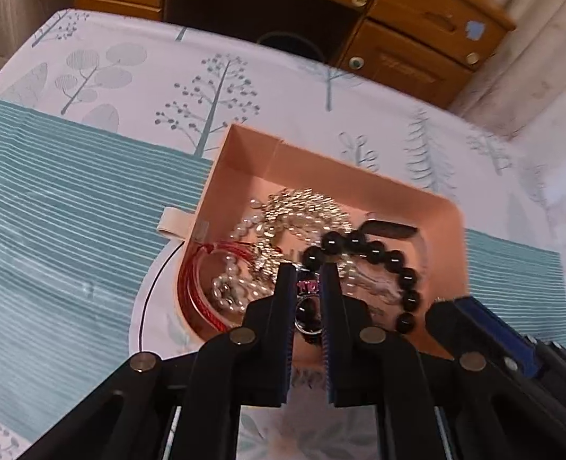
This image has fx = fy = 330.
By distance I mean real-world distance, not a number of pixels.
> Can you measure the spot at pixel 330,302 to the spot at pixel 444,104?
Approx. 0.894m.
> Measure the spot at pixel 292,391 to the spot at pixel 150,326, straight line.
Approx. 0.092m.
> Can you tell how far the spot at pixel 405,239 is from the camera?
Approx. 0.238m.
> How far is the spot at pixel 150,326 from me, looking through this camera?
Approx. 0.177m.
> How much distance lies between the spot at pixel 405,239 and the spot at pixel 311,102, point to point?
Approx. 0.149m.
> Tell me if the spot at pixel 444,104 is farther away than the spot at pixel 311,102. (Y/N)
Y.
